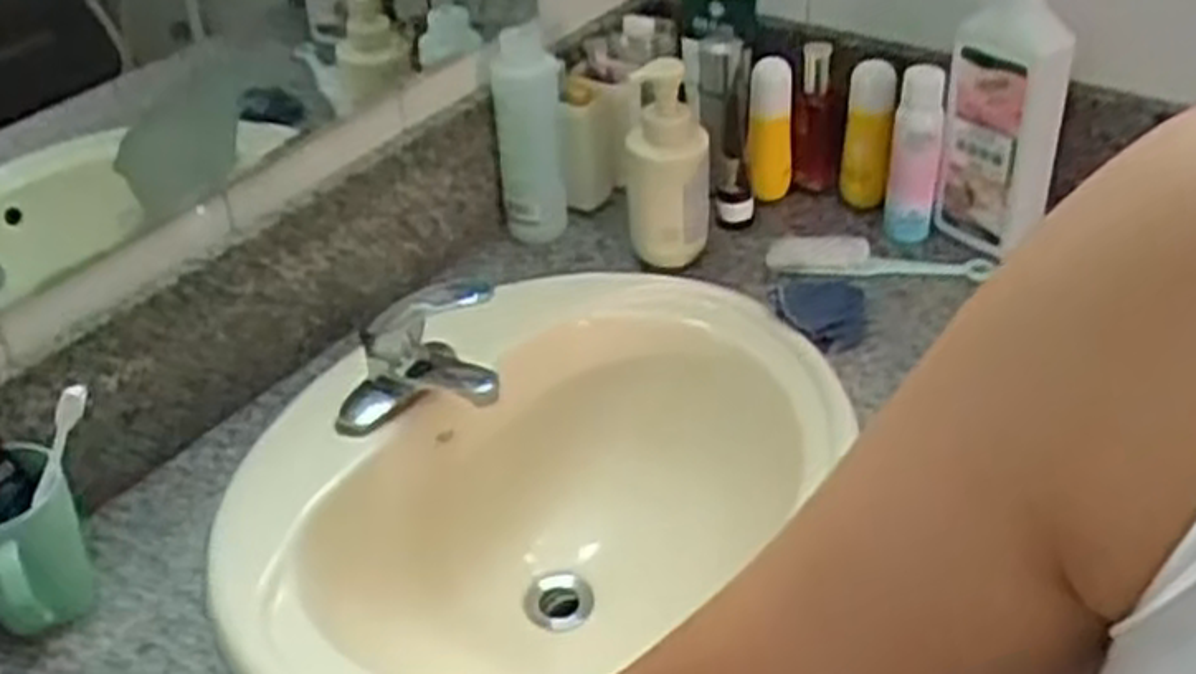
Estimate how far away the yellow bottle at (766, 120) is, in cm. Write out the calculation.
Endpoints: (770, 55), (768, 202)
Actual size ≈ 15.3 cm
Size in pixels = sqrt((770 - 768)^2 + (202 - 55)^2) = 147 px
Focal length ≈ 1210 px
Distance = focal length * actual size / size in pixels = 1210 * 15.3 / 147 = 125.9 cm
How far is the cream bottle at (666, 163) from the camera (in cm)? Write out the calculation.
Endpoints: (666, 57), (666, 269)
Actual size ≈ 20.0 cm
Size in pixels = 269 - 57 = 212 px
Distance = focal length * actual size / size in pixels = 1210 * 20.0 / 212 = 114.2 cm
